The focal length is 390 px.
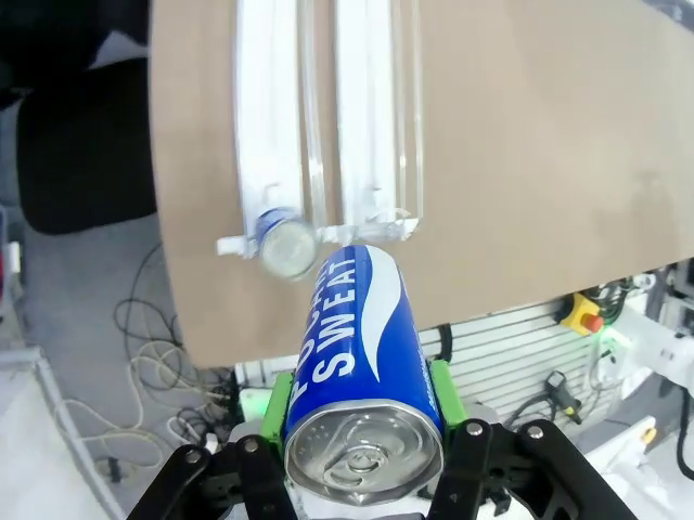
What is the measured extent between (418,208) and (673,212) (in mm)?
676

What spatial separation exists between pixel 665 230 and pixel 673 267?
6.812 ft

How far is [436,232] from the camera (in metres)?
0.515

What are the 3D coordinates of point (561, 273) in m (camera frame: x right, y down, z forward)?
(0.351, -0.012, 0.606)

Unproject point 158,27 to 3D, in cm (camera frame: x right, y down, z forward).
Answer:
(-22.5, -29.0, 34.3)

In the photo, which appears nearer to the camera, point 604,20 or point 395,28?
point 395,28

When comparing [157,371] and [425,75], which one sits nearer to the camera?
[425,75]

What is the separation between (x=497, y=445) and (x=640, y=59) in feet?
2.762

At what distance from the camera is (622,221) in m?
0.624

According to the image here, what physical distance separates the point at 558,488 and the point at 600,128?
67.6 cm

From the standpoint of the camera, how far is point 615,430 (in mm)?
1068

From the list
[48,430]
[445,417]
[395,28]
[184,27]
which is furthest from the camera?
[48,430]

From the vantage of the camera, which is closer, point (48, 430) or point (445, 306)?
point (445, 306)

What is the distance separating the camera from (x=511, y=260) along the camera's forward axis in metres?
0.565

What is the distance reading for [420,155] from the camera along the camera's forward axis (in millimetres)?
477

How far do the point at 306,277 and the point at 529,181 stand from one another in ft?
1.172

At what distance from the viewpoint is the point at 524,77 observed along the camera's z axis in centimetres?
48.5

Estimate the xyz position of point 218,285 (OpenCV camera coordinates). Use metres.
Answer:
(-0.165, 0.006, 0.454)

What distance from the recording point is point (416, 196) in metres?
0.493

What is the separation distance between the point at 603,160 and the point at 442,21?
1.224ft

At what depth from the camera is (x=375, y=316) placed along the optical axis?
144 millimetres

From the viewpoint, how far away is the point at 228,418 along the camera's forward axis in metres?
1.494

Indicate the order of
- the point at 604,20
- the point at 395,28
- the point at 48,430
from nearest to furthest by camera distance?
the point at 395,28 < the point at 604,20 < the point at 48,430
